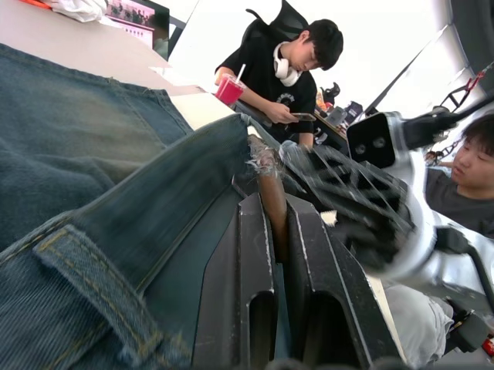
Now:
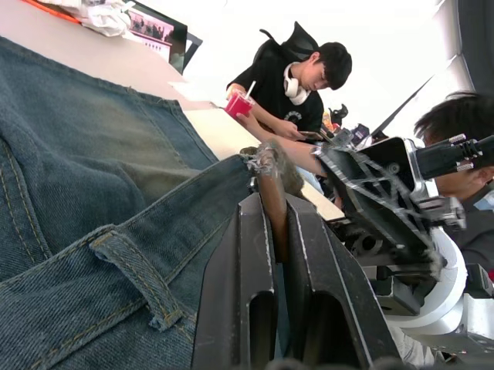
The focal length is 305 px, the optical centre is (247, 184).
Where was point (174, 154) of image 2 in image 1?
[161, 147]
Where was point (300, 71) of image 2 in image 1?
[290, 51]
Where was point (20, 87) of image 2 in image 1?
out of view
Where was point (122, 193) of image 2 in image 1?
[100, 194]
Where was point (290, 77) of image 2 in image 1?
[280, 58]
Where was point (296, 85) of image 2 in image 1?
[286, 66]
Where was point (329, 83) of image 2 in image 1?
[319, 63]
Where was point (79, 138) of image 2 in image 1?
[50, 135]
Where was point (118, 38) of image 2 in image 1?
[94, 24]
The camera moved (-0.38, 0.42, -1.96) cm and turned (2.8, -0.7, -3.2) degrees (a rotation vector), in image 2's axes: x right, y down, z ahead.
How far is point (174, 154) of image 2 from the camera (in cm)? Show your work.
Match in image 1: (161, 147)
Lens distortion: small
Corrected for the turn = (161, 147) rotated by (-2.8, 0.7, 3.2) degrees = (167, 158)
Shift in x = 167 − 174 = -7 px, too small to triangulate
Estimated depth ≈ 35.0 cm
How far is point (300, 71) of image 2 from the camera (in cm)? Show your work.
Match in image 1: (290, 51)
Lens distortion: small
Corrected for the turn = (290, 51) rotated by (-2.8, 0.7, 3.2) degrees = (300, 71)
Shift in x = 300 − 300 = 0 px, too small to triangulate
Estimated depth ≈ 136.3 cm
